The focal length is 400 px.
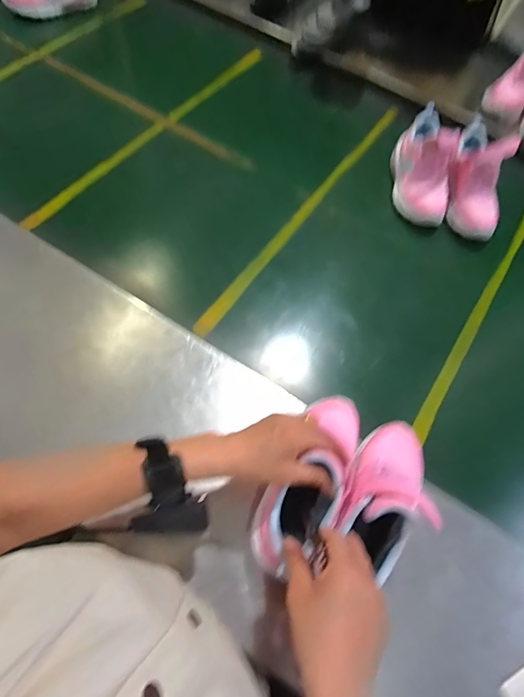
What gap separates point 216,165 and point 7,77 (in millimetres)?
462

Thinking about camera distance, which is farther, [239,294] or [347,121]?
[347,121]

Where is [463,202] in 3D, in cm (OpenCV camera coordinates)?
(34.7, -25.1, 68.9)

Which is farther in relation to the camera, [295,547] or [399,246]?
[399,246]

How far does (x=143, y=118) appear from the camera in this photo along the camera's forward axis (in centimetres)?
82.5

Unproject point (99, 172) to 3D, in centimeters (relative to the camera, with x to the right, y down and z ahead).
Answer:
(-29.1, -31.6, 71.9)

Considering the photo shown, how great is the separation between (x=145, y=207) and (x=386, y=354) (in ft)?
1.65

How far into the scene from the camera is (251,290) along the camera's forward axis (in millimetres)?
635

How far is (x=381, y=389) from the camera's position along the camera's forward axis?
581 millimetres

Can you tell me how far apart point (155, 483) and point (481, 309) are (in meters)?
0.57

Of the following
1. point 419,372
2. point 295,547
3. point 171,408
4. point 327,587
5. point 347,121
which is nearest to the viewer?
point 327,587

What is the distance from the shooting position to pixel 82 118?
79.5cm

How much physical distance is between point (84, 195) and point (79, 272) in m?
0.17

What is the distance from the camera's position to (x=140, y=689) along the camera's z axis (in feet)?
0.66

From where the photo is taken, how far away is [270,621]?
0.42 m

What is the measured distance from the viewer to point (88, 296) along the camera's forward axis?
61.1 centimetres

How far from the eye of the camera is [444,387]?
58.6 cm

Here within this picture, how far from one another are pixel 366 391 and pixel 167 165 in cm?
54.1

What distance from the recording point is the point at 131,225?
0.73 meters

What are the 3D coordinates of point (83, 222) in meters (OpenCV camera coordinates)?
(-0.311, -0.220, 0.699)

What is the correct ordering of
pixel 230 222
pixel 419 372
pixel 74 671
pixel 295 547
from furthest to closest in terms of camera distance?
pixel 230 222 > pixel 419 372 > pixel 295 547 > pixel 74 671

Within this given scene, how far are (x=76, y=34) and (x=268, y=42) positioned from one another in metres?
0.43

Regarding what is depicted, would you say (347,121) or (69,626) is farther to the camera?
(347,121)
